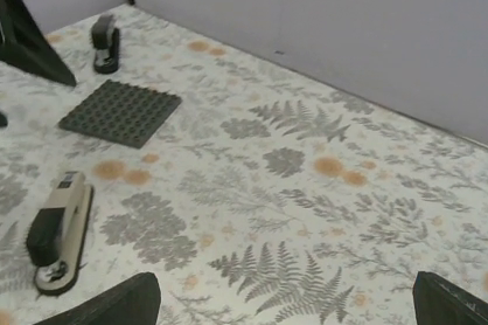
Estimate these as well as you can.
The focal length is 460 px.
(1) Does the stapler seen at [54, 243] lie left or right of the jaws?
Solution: left
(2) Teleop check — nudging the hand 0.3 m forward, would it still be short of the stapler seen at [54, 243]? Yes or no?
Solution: no
